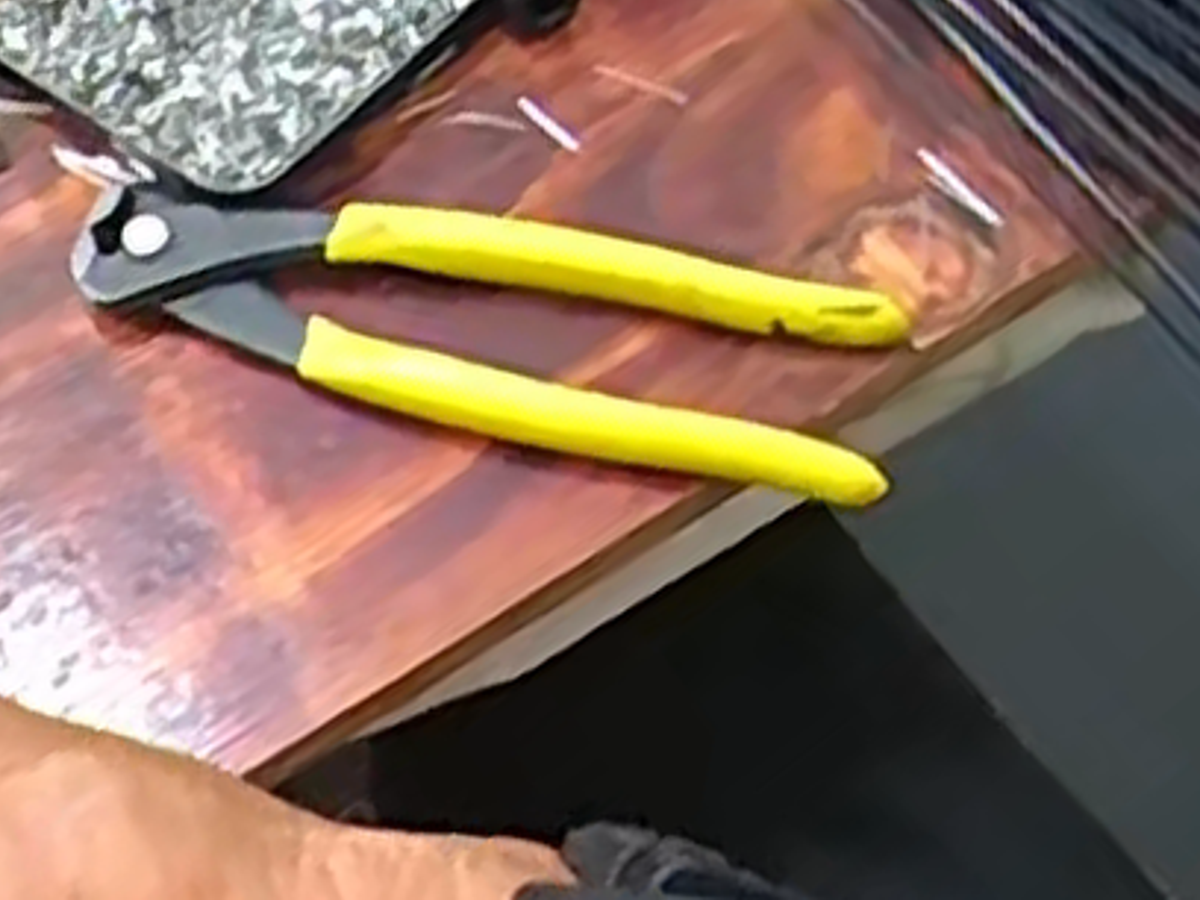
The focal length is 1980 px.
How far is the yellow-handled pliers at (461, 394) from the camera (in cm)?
40.2
